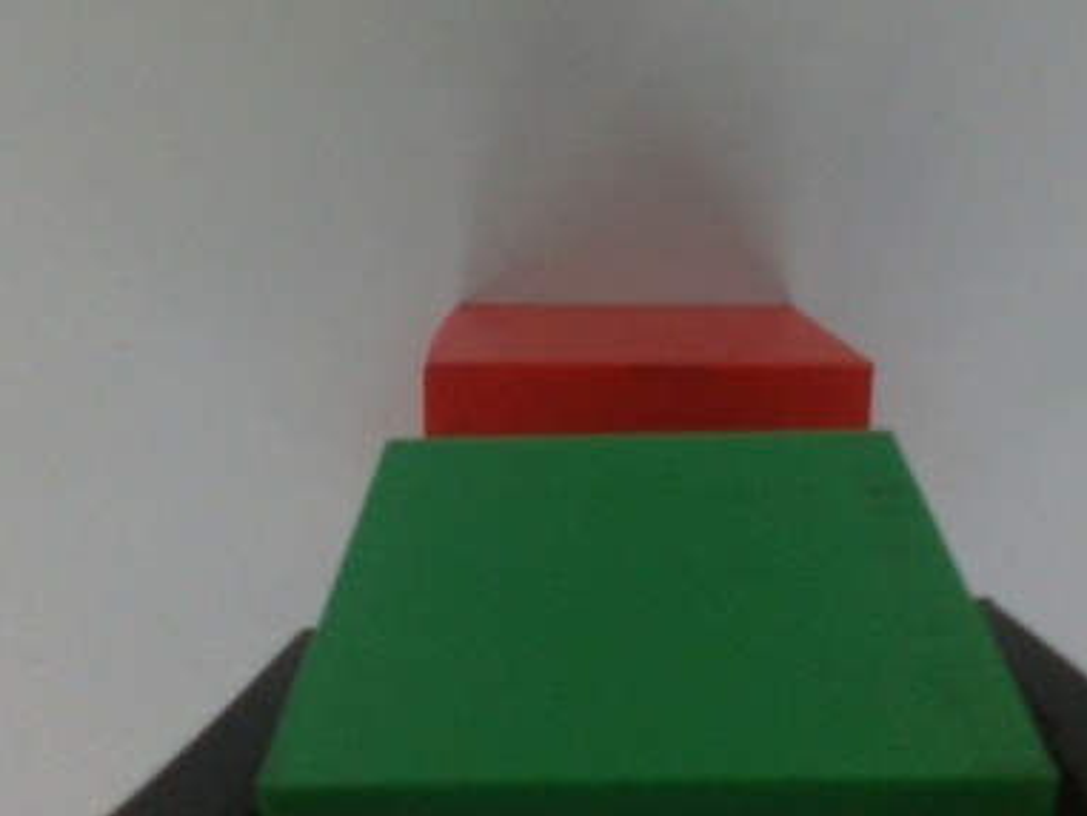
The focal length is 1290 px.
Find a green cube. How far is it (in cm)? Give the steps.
Pixel: (657, 700)
Edge pixels: (303, 670), (1002, 670)
Size in the image = 1002 - 303 = 699 px
Real size ≈ 5.2 cm
Distance = focal length * real size / size in the image = 1290 * 5.2 / 699 = 9.6 cm
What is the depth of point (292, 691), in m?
0.10
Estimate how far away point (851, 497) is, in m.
0.12
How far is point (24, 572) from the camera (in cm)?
19.2
